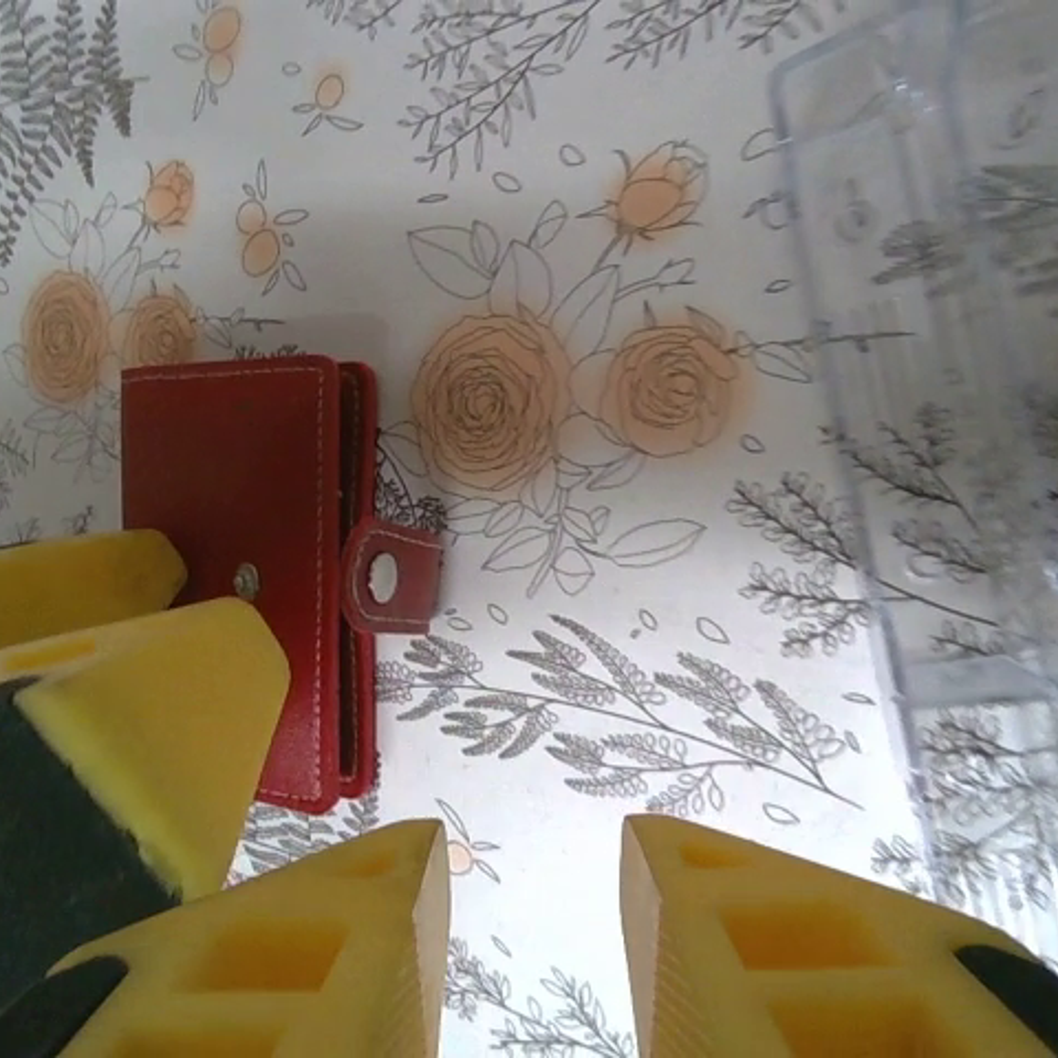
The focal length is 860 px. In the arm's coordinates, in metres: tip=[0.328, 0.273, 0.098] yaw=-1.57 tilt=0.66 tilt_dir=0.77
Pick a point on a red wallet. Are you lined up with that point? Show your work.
Red wallet: at (245, 452)
Going straight down, the gripper lands at: (734, 715)
Error right in the image ≈ -0.105 m
Error up in the image ≈ 0.056 m
Image right, in the arm's axes = (cos(yaw), sin(yaw)) = (cos(-1.57), sin(-1.57)) = (0.001, -1.000)
Image up, in the arm's axes = (-sin(yaw), cos(yaw)) = (1.000, 0.001)
Move = error right * image right + error up * image up = -0.105 * (0.001, -1.000) + 0.056 * (1.000, 0.001) = (0.056, 0.105) m
New position = tip + move = (0.328, 0.273) + (0.056, 0.105) = (0.384, 0.378) m
Length of the move = sqrt(0.056^2 + 0.105^2) = 0.119 m
Lined up (within 0.02 m)? 0.119 >= 0.02, so no
